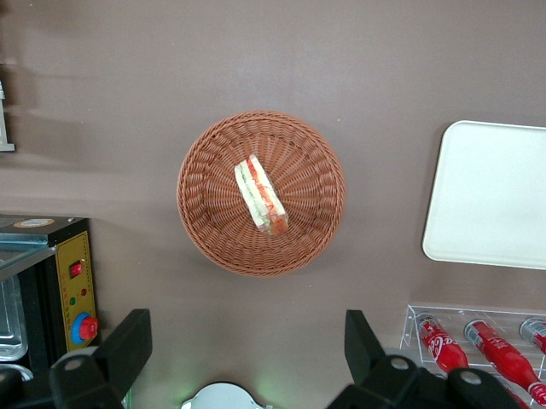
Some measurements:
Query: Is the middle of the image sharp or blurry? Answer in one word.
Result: Sharp
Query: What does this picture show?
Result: A wrapped sandwich lies in a round woven basket on a grey surface, with a white tray and red bottles to the right, a black and yellow appliance to the left, and dark gripper parts at the bottom.
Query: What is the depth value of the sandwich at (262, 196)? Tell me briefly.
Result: 53.0 cm.
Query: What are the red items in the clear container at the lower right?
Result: They are red bottles.
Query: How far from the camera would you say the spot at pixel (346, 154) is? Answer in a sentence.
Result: I'd say 61.6 cm.
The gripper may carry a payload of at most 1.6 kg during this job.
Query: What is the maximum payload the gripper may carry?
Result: The maximum payload is 1.6 kg.
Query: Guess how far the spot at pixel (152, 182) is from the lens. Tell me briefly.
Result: 63.6 cm, roughly.
